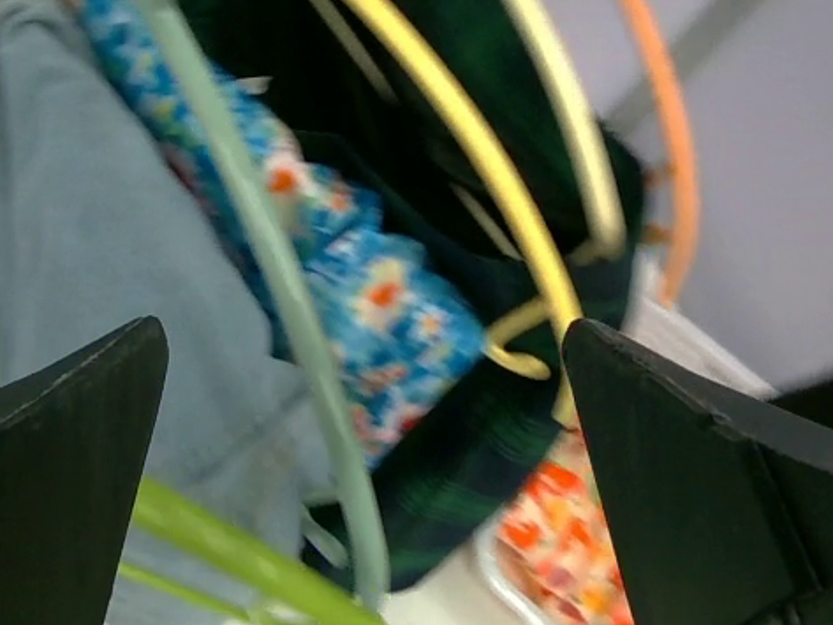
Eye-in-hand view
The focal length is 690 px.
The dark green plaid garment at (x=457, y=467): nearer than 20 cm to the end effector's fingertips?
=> no
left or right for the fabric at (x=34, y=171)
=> Should be left.
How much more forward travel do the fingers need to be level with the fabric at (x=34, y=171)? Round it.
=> The fabric at (x=34, y=171): 15 cm.
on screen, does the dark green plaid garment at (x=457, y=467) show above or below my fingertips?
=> The dark green plaid garment at (x=457, y=467) appears below the fingertips in the picture.
